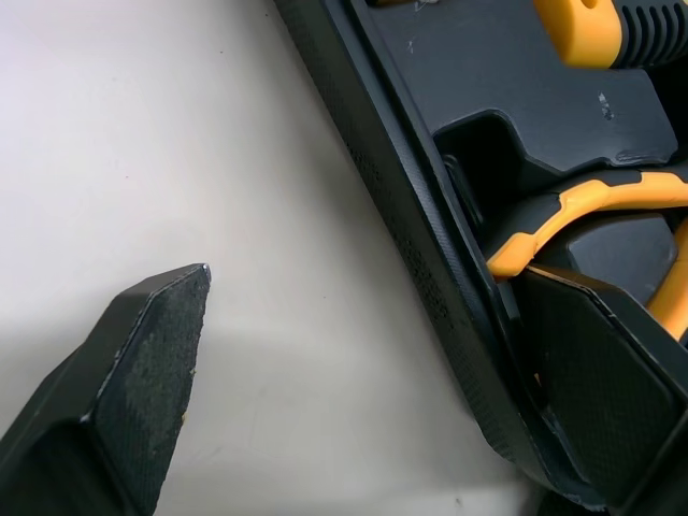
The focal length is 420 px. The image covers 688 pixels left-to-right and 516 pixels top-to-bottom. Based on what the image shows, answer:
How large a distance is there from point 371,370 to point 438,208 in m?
0.046

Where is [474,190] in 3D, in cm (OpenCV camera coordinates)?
(3.4, -1.7, 11.0)

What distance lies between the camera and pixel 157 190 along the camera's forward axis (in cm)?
10.2

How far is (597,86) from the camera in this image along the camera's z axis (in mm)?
107

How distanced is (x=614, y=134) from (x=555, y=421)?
0.073 metres

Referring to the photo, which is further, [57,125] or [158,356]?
[57,125]

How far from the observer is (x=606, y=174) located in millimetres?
102

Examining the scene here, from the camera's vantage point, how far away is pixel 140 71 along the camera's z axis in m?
0.104

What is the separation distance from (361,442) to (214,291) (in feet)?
0.171

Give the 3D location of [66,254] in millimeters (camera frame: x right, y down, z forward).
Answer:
(-64, -1, 96)

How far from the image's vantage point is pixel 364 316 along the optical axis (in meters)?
0.108

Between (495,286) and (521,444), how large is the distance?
0.113 feet

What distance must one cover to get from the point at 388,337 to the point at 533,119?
0.209 feet

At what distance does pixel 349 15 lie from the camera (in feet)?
0.284

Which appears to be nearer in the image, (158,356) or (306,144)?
(158,356)

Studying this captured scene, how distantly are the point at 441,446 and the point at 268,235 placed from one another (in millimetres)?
71

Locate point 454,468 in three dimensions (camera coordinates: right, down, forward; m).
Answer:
(0.029, 0.056, 0.110)

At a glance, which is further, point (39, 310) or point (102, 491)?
point (39, 310)

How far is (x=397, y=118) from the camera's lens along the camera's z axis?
0.282ft

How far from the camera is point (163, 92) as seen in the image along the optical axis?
0.105 meters

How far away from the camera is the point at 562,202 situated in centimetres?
9.5
